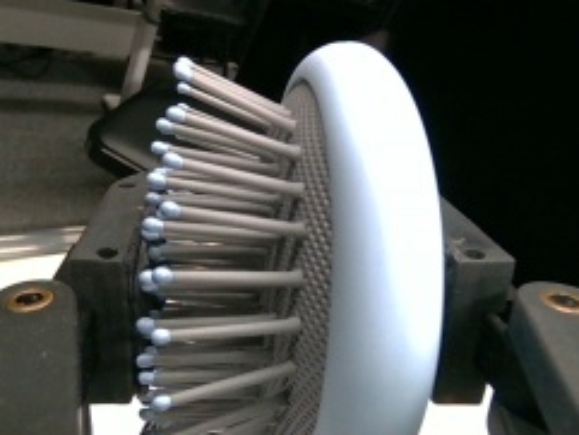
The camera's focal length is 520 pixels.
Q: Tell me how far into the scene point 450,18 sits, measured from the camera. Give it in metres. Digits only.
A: 1.120
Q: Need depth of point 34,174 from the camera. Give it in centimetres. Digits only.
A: 140.4
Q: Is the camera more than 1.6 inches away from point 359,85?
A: Yep.
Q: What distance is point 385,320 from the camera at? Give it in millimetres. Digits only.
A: 72
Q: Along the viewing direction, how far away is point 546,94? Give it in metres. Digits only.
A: 0.998
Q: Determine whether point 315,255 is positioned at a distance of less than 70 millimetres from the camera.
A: Nope.
